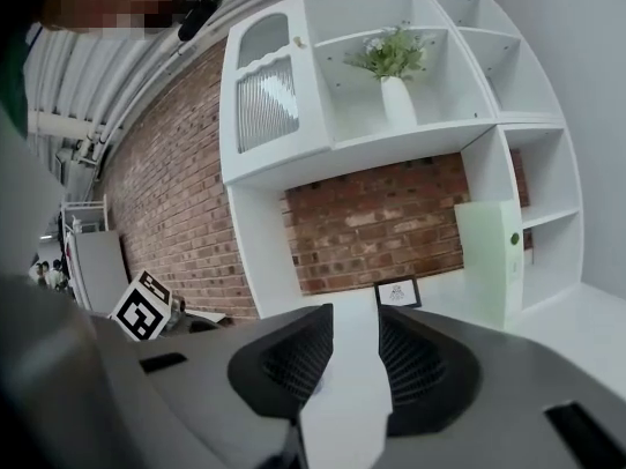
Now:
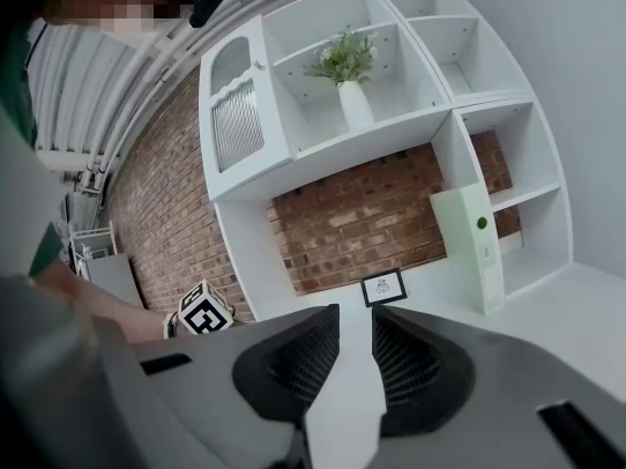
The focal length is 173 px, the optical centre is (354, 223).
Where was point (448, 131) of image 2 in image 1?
[486, 144]
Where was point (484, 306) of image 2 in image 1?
[504, 318]
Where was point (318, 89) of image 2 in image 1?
[353, 81]
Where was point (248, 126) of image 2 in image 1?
[280, 106]
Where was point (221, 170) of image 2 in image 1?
[241, 150]
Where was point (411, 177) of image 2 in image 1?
[434, 184]
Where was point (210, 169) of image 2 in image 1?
[228, 148]
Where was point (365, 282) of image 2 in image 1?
[379, 287]
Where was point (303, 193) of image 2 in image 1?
[320, 188]
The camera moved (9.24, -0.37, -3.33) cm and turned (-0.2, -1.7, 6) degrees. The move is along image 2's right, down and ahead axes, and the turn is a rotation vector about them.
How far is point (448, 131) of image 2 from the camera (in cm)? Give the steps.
Same point in image 1: (486, 144)
Lens distortion: too large to triangulate
Depth by eye: about 40.6 cm
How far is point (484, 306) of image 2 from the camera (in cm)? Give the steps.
Same point in image 1: (504, 318)
Lens distortion: too large to triangulate
Depth by eye: about 34.9 cm
